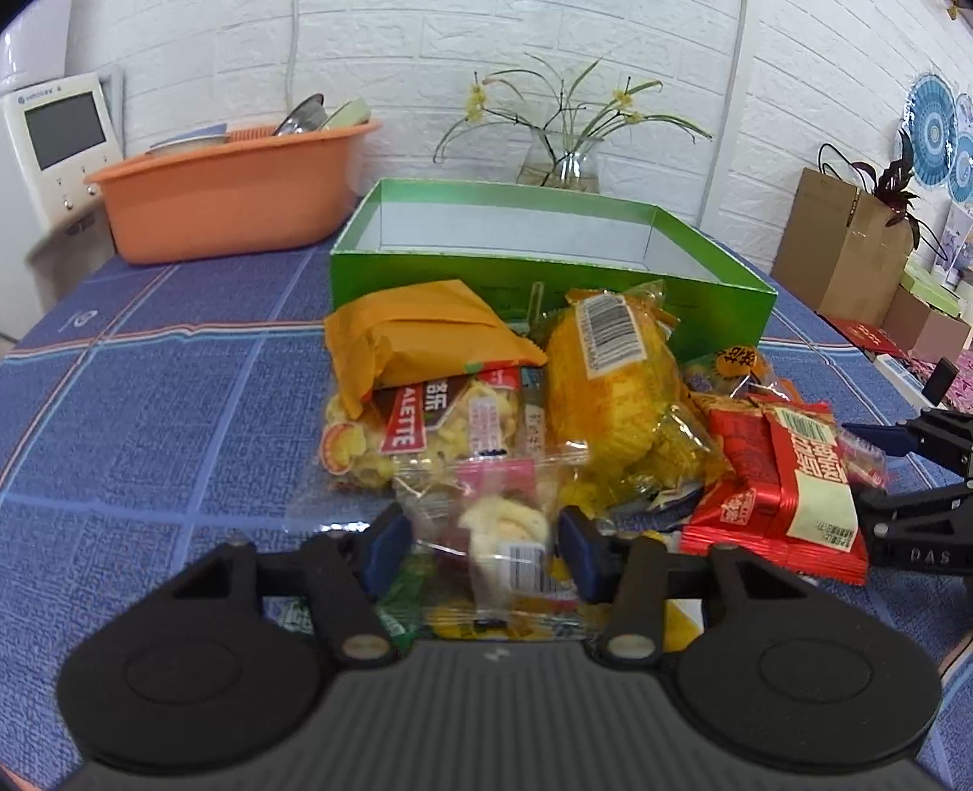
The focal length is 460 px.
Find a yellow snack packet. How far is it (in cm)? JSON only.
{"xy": [427, 330], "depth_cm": 18.4}
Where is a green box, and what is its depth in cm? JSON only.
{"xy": [515, 243], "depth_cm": 41.6}
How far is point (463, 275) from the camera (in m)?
0.223
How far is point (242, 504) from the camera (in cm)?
16.6
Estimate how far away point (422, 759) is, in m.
0.039
